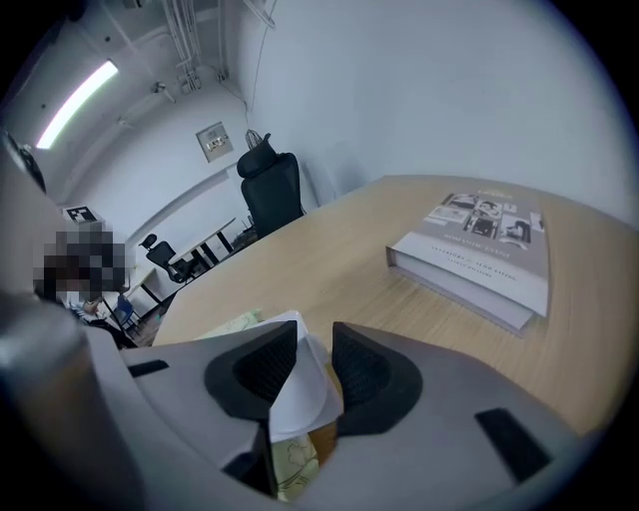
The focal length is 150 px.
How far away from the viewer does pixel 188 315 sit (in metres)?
0.279

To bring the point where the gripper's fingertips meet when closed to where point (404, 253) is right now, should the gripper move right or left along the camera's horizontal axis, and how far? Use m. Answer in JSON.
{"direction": "right", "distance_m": 0.105}

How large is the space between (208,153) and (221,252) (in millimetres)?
1778

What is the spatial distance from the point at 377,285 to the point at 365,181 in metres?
0.799

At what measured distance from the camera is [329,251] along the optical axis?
28.4 centimetres

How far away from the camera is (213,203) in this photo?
227.9cm

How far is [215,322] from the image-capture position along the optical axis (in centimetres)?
23.0

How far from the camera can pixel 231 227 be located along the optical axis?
253.0cm

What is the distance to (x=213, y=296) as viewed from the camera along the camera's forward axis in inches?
12.17

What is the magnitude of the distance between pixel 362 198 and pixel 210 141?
286.3 cm

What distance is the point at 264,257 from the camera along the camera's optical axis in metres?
0.371

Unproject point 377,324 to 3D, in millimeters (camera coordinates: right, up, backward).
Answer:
(61, -75, -138)

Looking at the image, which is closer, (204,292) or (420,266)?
(420,266)

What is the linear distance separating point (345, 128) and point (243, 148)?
2.270 m

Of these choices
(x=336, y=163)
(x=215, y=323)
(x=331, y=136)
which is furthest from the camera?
(x=336, y=163)

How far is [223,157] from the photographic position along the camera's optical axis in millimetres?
2035

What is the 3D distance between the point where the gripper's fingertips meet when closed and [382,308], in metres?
0.089

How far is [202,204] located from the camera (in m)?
2.205

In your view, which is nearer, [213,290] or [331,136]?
[213,290]

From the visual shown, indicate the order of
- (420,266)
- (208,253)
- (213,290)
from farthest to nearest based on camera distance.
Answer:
(208,253) → (213,290) → (420,266)

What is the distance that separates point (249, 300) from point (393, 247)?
246mm

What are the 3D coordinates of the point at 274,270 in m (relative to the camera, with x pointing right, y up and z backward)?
(-0.089, -0.042, -0.301)

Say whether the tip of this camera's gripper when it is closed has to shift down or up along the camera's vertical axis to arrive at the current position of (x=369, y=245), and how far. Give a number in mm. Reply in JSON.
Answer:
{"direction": "up", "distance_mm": 63}

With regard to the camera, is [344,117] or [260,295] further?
[344,117]

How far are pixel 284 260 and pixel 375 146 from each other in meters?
0.687

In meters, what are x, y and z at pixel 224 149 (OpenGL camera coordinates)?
(-1.546, 1.686, -1.989)

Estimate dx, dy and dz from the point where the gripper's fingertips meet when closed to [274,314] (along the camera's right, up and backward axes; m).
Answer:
(-0.055, -0.039, -0.095)
